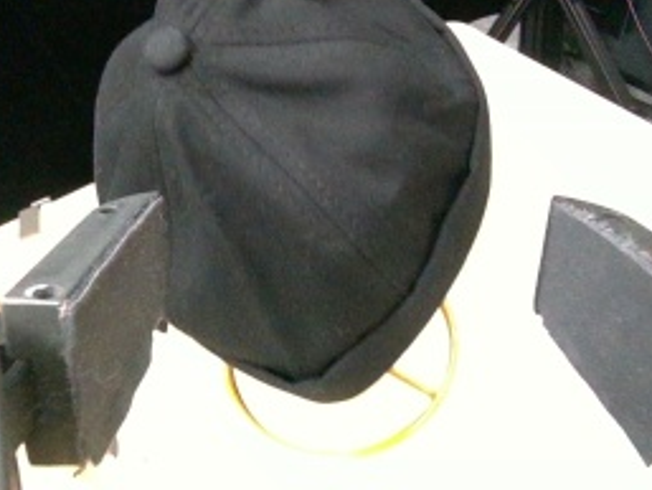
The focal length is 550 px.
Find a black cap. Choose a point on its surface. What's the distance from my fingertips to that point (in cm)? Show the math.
Where the fingertips would meet: at (339, 217), depth: about 11.2 cm
Black cap: at (305, 173), depth: about 18.3 cm
Forward = object depth - fingertip depth = 18.3 - 11.2 = 7.1 cm
Right of the fingertips: about -0.6 cm
Down from the fingertips: about -1.0 cm
Total distance = sqrt(forward^2 + right^2 + down^2) = sqrt(7.1^2 + (-0.6)^2 + (-1.0)^2) = 7.2 cm
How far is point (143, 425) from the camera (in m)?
0.367
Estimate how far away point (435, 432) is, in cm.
32.3
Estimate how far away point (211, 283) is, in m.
0.200
